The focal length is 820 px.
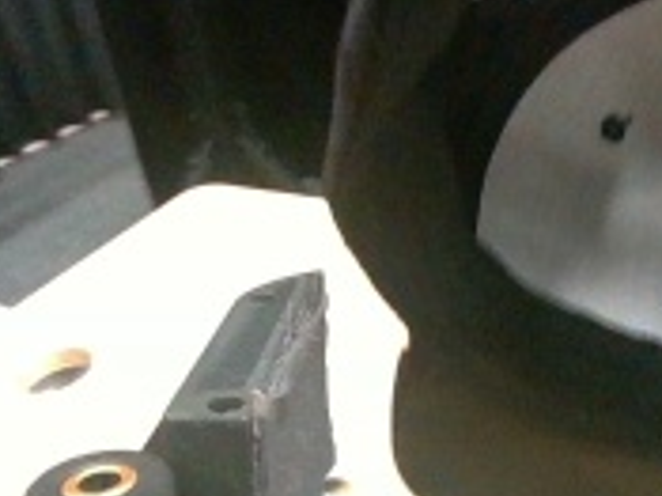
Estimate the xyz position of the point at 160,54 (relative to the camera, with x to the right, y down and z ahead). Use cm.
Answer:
(-27.9, -32.1, 145.1)

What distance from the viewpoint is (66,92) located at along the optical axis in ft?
8.629

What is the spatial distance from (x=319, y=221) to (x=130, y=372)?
204 mm

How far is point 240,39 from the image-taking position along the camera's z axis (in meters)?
1.382

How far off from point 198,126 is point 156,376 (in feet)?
3.332

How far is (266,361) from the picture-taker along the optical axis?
0.277 ft

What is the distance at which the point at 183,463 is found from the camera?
75 mm

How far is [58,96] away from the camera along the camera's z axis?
103.02 inches

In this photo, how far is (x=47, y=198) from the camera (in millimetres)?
2360

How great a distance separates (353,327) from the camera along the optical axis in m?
0.520

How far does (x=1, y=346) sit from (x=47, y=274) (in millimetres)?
1471

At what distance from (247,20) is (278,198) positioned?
725mm

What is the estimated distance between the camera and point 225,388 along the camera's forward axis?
0.079 m

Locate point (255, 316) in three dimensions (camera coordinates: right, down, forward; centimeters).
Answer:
(-0.8, 0.8, 9.5)

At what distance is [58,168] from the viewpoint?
100.44 inches

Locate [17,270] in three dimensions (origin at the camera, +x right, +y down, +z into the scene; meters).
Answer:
(-0.724, 0.058, 2.017)
